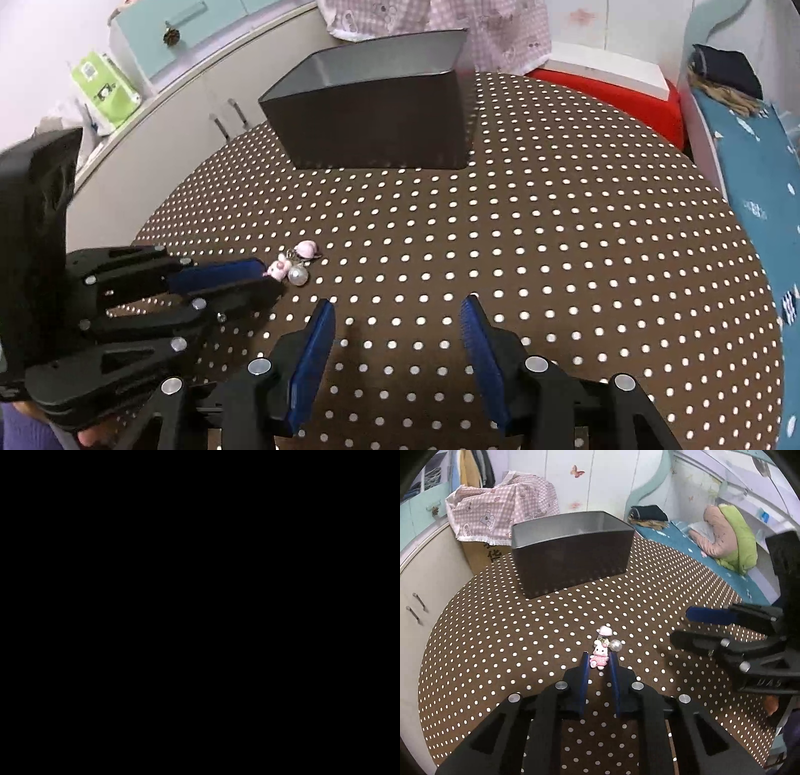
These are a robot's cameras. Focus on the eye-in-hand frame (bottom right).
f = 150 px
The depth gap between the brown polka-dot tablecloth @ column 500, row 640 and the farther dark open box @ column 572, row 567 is 32 millimeters.
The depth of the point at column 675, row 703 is 65 millimeters.
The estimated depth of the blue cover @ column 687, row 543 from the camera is 1097 millimeters.
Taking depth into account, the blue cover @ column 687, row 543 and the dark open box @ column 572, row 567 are 1372 millimeters apart.
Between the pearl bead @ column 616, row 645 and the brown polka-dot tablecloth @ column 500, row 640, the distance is 116 millimeters.
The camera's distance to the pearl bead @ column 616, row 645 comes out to 131 millimeters.
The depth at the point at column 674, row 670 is 131 millimeters.
